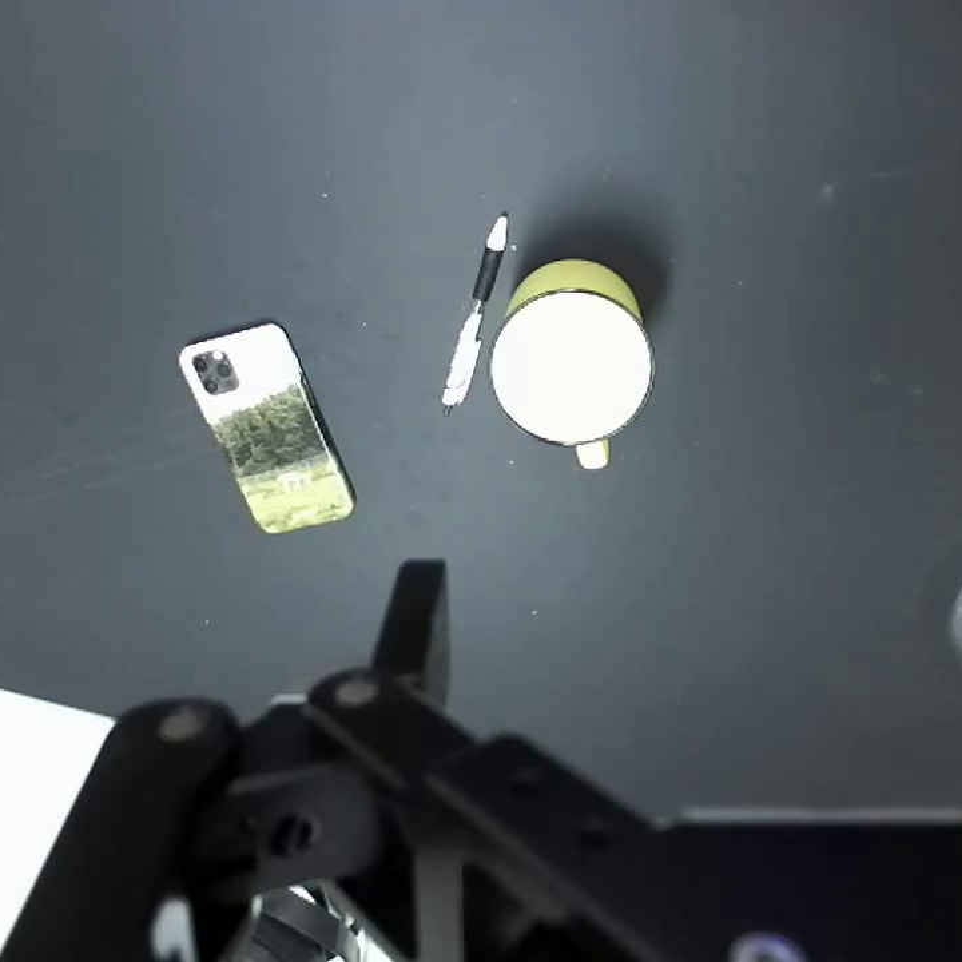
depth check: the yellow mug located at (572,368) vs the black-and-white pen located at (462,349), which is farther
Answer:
black-and-white pen
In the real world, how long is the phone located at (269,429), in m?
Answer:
0.151
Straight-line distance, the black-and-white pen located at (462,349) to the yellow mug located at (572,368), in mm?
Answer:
118
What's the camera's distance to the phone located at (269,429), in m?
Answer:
0.683
